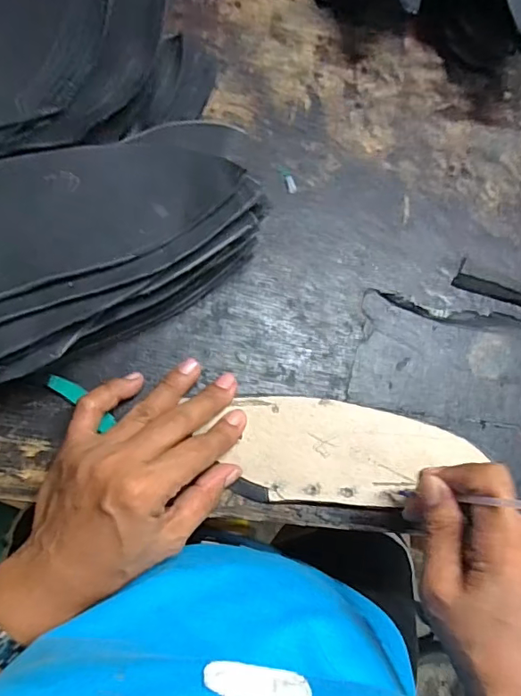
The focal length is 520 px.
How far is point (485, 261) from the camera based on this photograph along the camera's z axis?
36.9cm

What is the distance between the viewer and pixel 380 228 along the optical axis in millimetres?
368

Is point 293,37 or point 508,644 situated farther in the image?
point 293,37

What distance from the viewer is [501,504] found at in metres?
0.24

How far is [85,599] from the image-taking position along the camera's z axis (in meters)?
0.25

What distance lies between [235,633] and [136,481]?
94mm

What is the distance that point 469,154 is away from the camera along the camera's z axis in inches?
15.40

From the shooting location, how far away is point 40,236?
0.914ft

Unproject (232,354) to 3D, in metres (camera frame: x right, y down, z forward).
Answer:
(-0.018, 0.010, 0.333)

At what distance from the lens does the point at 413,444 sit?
12.82 inches

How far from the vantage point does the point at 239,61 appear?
1.265 ft

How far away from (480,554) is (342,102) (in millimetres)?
305

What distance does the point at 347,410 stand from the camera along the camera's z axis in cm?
32.7

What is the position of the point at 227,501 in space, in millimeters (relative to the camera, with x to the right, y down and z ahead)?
(-21, 100, 309)

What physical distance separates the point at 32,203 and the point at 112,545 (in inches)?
7.02

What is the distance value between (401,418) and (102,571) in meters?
0.20

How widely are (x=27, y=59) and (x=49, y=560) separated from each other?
0.819ft

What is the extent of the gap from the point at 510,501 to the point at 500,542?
2.0 cm

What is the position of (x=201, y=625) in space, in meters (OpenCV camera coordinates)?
(-0.031, 0.147, 0.247)
